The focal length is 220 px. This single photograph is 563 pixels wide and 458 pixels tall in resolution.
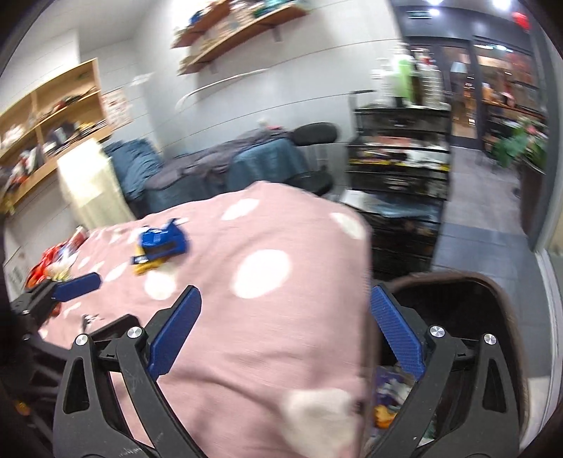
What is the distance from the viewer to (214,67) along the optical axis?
136.5 cm

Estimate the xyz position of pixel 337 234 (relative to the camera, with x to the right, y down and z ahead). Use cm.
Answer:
(7.6, 1.0, 31.2)

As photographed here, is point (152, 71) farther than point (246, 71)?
Yes

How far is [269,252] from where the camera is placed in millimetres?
270

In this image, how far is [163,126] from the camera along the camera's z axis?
2264 millimetres

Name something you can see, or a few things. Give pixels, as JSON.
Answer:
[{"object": "dark brown bin", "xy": [493, 307]}]

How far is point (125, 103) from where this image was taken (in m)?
1.987

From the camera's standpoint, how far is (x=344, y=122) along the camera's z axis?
1.144 m

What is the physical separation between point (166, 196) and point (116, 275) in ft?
3.741

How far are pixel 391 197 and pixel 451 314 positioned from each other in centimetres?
56.6

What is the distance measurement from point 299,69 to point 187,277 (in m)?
1.327

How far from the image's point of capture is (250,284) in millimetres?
238

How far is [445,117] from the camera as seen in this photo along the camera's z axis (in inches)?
18.79

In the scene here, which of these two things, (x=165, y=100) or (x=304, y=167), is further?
(x=165, y=100)

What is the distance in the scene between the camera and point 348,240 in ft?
1.053

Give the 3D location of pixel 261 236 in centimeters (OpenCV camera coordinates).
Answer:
(-3.4, 1.2, 29.8)

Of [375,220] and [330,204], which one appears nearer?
[330,204]

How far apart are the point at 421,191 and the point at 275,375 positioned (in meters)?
0.607
